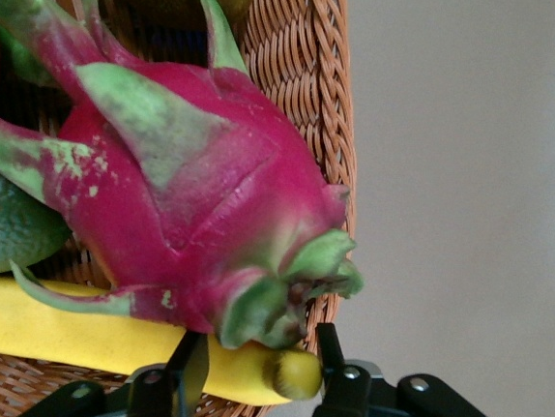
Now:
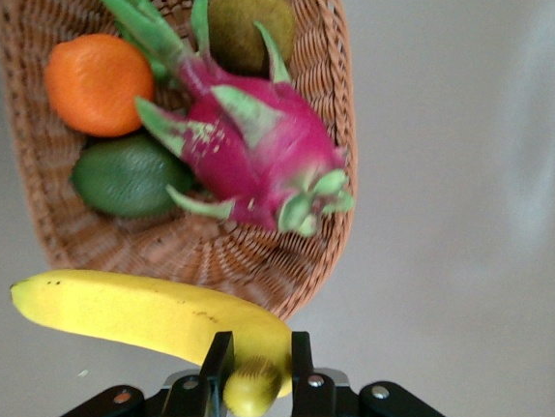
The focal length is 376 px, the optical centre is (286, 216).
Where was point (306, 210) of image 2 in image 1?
[276, 307]
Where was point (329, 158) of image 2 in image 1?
[318, 206]
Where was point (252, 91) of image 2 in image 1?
[166, 79]
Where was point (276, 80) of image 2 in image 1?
[218, 64]
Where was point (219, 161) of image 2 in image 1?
[102, 214]
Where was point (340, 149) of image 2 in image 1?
[337, 187]
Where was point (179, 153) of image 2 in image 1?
[41, 196]
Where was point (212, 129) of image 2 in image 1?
[87, 151]
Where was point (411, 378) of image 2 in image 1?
out of view
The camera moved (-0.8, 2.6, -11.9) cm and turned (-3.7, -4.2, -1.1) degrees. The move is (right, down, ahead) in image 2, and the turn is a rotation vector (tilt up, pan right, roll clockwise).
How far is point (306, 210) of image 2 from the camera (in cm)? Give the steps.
In image 1: (276, 307)
Lens distortion: small
Without the rotation = (276, 307) rotated by (3.7, 4.2, 1.1) degrees = (302, 282)
Disparity in y = 282 - 210 = 72 px
Pixels from centre = 282 - 216 = 66 px
Depth = (focal length * move down - pixels from centre * move ahead) / disparity = (376 * 2.6 - 66 * (-11.9)) / 72 = (977.6 - (-785.4)) / 72 = 1763 / 72 = 24.5 cm
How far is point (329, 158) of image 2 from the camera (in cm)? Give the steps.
In image 1: (318, 206)
Lens distortion: small
Without the rotation = (318, 206) rotated by (3.7, 4.2, 1.1) degrees = (347, 182)
Disparity in y = 182 - 158 = 24 px
Pixels from centre = 182 - 216 = -34 px
Depth = (focal length * move down - pixels from centre * move ahead) / disparity = (376 * 2.6 - (-34) * (-11.9)) / 24 = (977.6 - 404.6) / 24 = 573 / 24 = 23.9 cm
